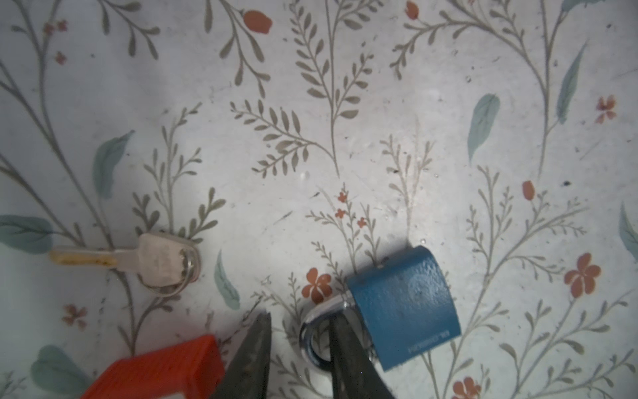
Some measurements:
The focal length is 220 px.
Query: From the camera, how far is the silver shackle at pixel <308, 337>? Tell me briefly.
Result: The range from the camera to the silver shackle at pixel <308, 337> is 3.7 inches.
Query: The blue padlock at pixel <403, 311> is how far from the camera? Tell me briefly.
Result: In camera coordinates, the blue padlock at pixel <403, 311> has a depth of 3.4 inches.
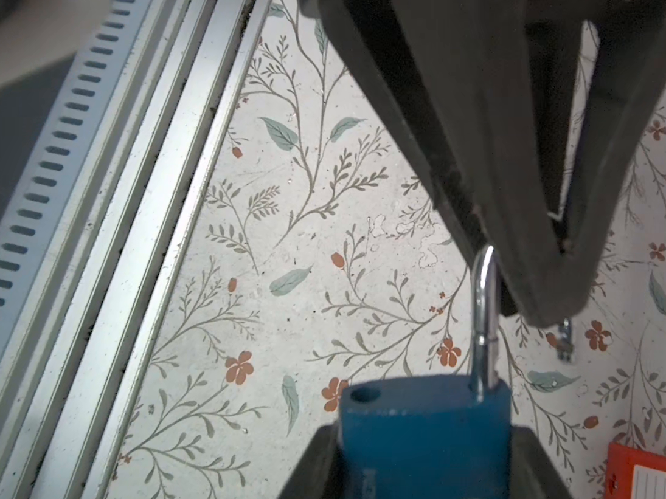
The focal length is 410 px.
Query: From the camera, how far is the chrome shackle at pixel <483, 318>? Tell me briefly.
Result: The range from the camera to the chrome shackle at pixel <483, 318> is 3.4 inches.
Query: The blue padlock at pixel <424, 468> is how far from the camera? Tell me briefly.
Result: In camera coordinates, the blue padlock at pixel <424, 468> has a depth of 3.4 inches.
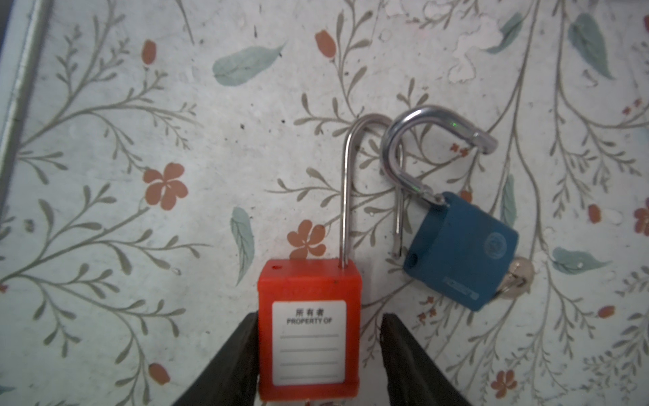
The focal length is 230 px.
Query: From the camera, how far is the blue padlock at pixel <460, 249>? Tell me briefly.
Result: The range from the camera to the blue padlock at pixel <460, 249> is 3.6 inches.
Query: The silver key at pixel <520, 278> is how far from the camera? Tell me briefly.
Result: In camera coordinates, the silver key at pixel <520, 278> has a depth of 4.3 inches.
